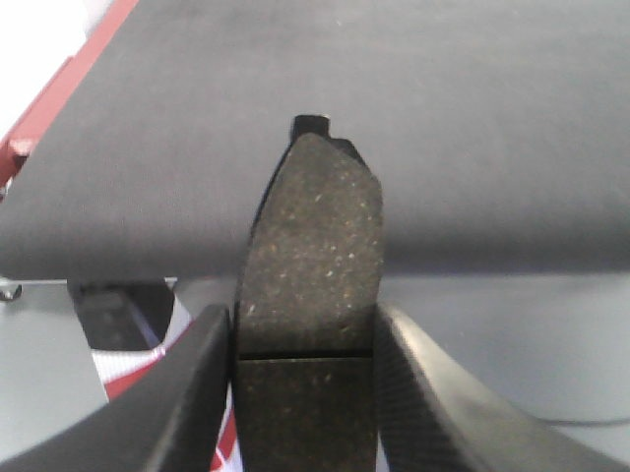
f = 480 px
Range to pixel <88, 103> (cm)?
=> 63.4 centimeters
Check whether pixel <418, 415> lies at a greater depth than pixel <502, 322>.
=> No
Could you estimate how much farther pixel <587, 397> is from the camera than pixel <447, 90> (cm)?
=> 45.0 centimeters
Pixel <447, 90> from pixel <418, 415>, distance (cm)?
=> 58.2 centimeters
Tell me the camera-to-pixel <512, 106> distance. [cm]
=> 57.7 centimeters
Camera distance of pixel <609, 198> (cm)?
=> 46.2 centimeters
